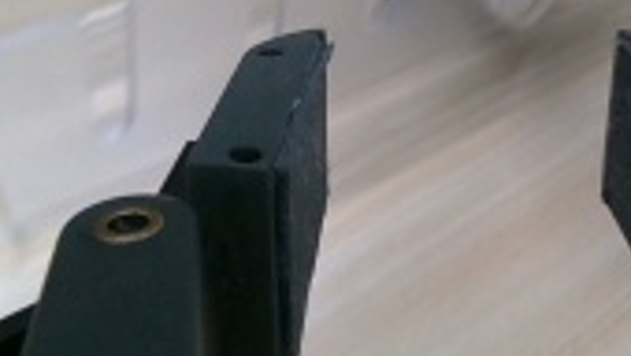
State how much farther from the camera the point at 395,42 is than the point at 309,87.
13.6cm

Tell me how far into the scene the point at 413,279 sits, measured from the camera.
21.2cm

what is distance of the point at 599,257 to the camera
21.9cm

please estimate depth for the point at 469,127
24.2cm

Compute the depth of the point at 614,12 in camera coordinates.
27.7cm

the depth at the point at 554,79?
25.6cm

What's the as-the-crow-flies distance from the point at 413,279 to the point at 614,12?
13.6cm

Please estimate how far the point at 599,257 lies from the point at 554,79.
6.6cm

